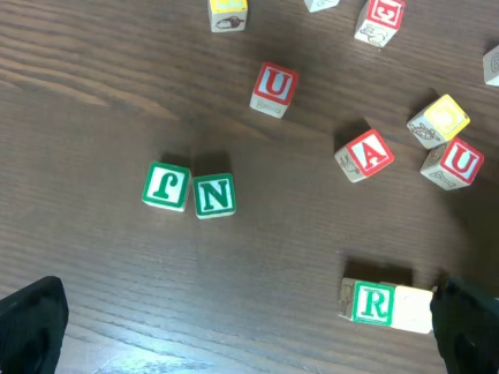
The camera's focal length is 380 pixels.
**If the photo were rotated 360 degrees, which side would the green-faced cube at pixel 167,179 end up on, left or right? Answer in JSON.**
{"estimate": "left"}

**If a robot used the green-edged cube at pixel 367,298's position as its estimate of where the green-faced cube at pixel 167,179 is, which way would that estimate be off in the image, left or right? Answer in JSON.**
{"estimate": "right"}

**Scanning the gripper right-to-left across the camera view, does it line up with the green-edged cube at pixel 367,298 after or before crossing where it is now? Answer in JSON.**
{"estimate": "before"}

